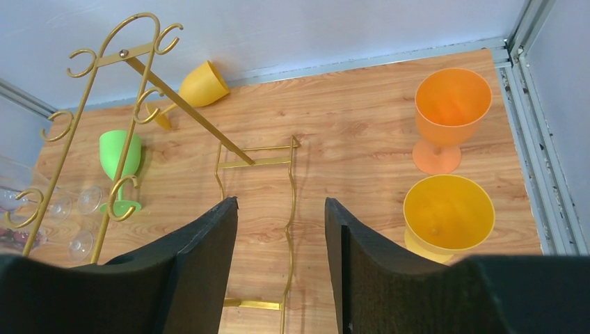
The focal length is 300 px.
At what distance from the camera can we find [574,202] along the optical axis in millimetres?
449

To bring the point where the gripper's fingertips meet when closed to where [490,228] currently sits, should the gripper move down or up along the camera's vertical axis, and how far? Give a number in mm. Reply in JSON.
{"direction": "down", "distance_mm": 43}

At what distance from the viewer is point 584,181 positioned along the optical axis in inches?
16.85

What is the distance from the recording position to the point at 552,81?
48.4 centimetres

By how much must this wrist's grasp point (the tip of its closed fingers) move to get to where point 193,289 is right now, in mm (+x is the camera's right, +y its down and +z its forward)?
(-22, 15, -65)

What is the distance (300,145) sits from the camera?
0.580 m

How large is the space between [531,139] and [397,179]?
8.69 inches

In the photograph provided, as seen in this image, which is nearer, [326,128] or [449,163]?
[449,163]

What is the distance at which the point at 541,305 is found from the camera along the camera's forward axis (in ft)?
0.100

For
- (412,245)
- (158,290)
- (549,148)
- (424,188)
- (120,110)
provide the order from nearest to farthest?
(158,290), (424,188), (412,245), (549,148), (120,110)

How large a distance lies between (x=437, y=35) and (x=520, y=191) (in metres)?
0.323

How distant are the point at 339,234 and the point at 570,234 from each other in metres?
0.534

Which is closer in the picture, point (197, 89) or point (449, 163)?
point (449, 163)

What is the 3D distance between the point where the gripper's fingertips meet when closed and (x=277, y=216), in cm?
39.6

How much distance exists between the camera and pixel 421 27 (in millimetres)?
557

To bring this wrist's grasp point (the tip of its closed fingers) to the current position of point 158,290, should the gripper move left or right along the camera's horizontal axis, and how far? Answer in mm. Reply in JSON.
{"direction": "left", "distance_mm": 22}

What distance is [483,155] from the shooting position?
18.64 inches

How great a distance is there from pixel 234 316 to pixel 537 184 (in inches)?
20.51

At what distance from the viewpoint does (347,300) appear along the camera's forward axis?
0.089 meters

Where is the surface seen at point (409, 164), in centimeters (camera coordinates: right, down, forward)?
(19.7, -0.1, 50.3)

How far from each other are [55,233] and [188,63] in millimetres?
495

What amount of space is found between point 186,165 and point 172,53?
0.809 ft

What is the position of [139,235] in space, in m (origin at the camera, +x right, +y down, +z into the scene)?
(-0.313, 0.144, 0.609)

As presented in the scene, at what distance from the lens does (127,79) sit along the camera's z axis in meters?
0.741

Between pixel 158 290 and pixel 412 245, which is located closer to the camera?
pixel 158 290

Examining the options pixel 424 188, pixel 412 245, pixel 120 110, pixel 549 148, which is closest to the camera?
pixel 424 188

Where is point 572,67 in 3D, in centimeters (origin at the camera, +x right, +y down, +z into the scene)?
(41.2, -14.4, 43.7)
